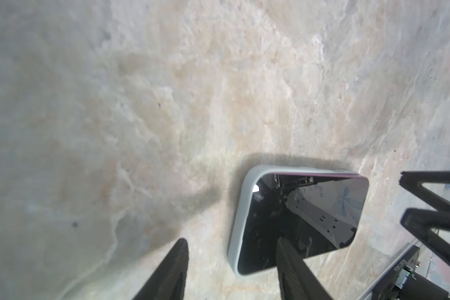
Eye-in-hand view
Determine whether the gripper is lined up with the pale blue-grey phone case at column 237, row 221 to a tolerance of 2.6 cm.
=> Yes.
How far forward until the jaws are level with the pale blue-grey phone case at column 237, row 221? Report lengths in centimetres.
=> About 2.5 cm.
